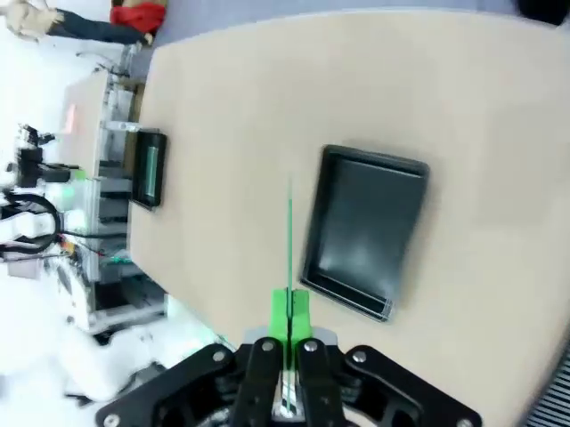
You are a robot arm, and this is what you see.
The distance between the lens and the black tray at 369,197 is 38.8 cm.
The true width of the black tray at 369,197 is 12.5 cm.
From one end to the other, the black tray at 369,197 is roughly 18.8 cm.
